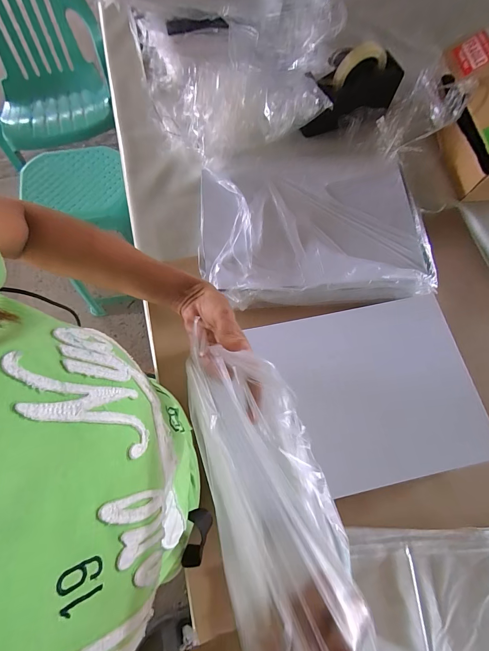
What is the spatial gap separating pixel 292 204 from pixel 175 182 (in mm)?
259

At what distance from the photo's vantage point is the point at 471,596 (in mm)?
396

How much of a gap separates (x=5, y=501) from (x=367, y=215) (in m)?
0.606

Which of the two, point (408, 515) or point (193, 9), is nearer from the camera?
point (408, 515)

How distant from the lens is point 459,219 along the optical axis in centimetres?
57.3

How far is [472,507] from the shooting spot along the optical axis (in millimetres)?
432

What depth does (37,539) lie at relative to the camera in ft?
0.502

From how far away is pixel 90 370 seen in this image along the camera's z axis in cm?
20.4

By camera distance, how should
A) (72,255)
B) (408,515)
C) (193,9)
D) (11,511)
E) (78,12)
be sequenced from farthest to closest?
(78,12), (193,9), (408,515), (72,255), (11,511)

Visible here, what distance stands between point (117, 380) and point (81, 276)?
183 mm

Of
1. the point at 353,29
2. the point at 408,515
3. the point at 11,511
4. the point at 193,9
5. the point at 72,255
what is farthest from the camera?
the point at 353,29

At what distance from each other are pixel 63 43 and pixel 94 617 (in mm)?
2181

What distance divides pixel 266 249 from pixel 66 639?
50.0 cm

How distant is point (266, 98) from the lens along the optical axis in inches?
20.96

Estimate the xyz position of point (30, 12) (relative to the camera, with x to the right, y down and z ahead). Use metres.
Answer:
(-1.049, -1.538, 1.487)

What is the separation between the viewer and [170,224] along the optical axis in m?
0.570

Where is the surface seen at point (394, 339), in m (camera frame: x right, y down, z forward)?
(0.217, 0.020, 0.439)

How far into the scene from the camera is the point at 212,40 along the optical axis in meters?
0.574

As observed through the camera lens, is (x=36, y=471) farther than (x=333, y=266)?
No

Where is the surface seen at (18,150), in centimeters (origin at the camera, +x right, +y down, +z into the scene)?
(-105.1, -81.5, 140.8)

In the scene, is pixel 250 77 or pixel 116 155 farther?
pixel 116 155

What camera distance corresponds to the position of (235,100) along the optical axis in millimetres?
550

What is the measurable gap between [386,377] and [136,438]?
1.164 feet
